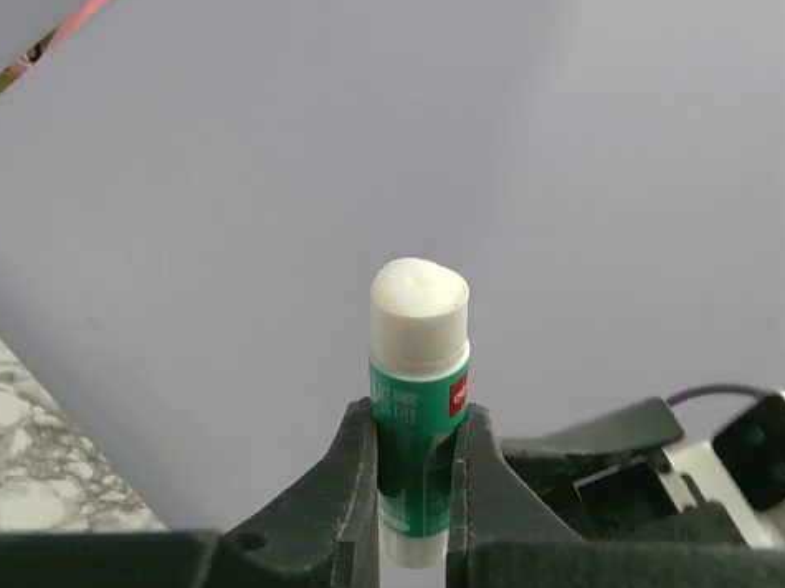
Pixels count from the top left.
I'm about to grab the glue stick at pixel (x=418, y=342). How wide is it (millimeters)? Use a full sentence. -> The true width of the glue stick at pixel (x=418, y=342) is 18 millimeters.
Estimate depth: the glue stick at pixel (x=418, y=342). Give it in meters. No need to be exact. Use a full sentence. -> Seen from the camera, the glue stick at pixel (x=418, y=342) lies at a depth of 0.12 meters.
